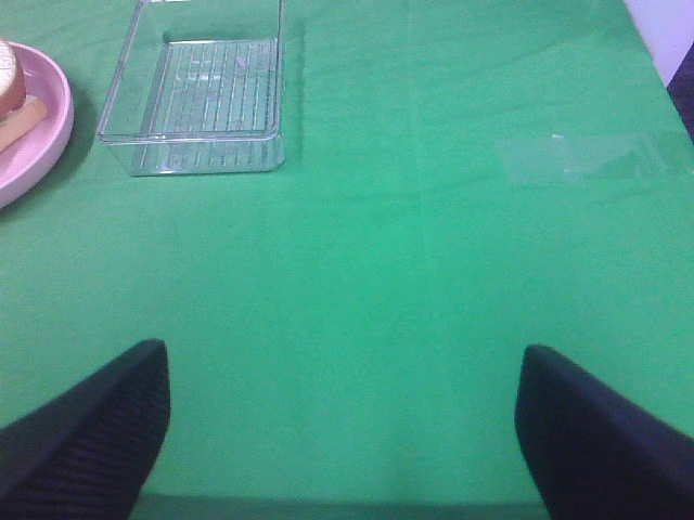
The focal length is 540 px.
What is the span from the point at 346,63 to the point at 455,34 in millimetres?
110

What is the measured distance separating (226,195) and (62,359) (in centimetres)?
15.8

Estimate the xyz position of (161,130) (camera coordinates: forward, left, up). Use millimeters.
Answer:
(460, 157, 94)

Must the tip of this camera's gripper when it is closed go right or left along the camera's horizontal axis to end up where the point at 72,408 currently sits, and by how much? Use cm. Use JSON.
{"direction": "left", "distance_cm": 4.5}

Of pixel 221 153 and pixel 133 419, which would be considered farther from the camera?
pixel 221 153

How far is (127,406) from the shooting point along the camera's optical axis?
0.094 m

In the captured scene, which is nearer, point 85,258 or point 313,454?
point 313,454

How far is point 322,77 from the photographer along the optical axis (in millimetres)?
490

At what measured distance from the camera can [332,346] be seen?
0.349 meters

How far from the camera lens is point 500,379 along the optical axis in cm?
33.4

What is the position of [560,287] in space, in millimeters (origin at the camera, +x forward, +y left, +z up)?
(366, -143, -31)

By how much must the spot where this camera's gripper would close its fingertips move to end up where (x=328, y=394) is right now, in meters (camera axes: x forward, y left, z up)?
(0.211, 0.012, -0.063)

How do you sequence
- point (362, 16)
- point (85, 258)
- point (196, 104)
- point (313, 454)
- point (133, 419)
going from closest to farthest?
point (133, 419) < point (313, 454) < point (85, 258) < point (196, 104) < point (362, 16)

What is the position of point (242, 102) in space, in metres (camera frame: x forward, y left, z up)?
(0.477, 0.092, 0.122)

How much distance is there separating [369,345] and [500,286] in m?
0.099

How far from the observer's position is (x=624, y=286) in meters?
0.366

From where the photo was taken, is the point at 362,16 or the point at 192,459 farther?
the point at 362,16

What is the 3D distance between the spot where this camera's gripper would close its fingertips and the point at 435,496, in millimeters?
215

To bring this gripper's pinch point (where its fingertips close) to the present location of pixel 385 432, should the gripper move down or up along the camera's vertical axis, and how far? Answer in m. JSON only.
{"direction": "down", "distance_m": 0.081}

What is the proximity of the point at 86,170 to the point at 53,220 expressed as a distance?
5.0 centimetres

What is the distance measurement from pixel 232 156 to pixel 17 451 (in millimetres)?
367

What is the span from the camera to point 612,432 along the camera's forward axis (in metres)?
0.082

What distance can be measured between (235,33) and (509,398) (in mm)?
414

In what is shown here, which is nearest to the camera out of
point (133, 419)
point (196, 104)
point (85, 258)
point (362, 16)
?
point (133, 419)

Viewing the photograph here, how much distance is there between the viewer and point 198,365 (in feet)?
1.132

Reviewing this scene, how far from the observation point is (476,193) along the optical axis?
411 mm

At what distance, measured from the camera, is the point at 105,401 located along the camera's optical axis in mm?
91
